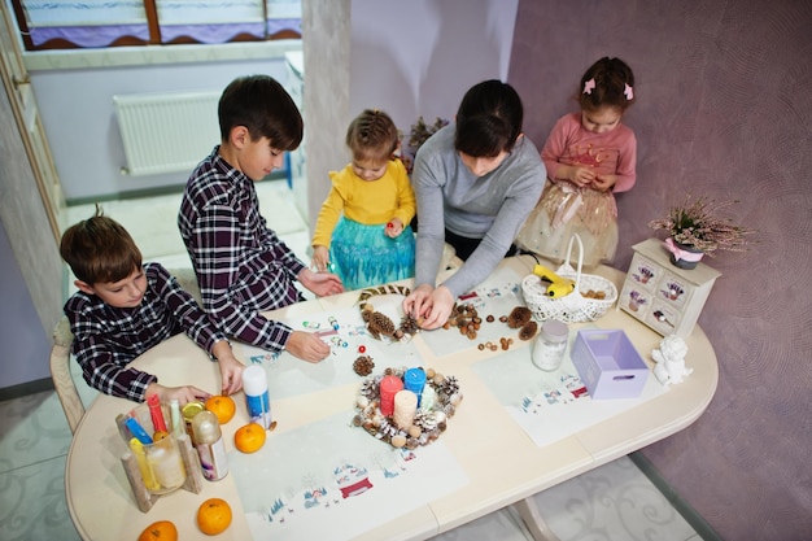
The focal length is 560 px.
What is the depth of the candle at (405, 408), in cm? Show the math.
Edge pixels: (407, 390), (402, 430)
Actual size ~ 8.7 cm
Apparent size = sqrt((407 - 402)**2 + (430 - 390)**2) = 40 px
Depth = focal length * actual size / apparent size = 560 * 8.7 / 40 = 121.8 cm
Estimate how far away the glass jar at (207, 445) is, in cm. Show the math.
Edge pixels: (201, 411), (218, 481)
Actual size ~ 13.4 cm
Apparent size = sqrt((218 - 201)**2 + (481 - 411)**2) = 72 px
Depth = focal length * actual size / apparent size = 560 * 13.4 / 72 = 104.2 cm
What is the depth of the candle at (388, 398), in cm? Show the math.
Edge pixels: (397, 376), (382, 415)
Actual size ~ 9.1 cm
Apparent size = sqrt((397 - 382)**2 + (415 - 376)**2) = 42 px
Depth = focal length * actual size / apparent size = 560 * 9.1 / 42 = 121.3 cm
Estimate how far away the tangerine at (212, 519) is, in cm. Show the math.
Edge pixels: (214, 497), (214, 535)
Actual size ~ 6.8 cm
Apparent size = 535 - 497 = 38 px
Depth = focal length * actual size / apparent size = 560 * 6.8 / 38 = 100.2 cm
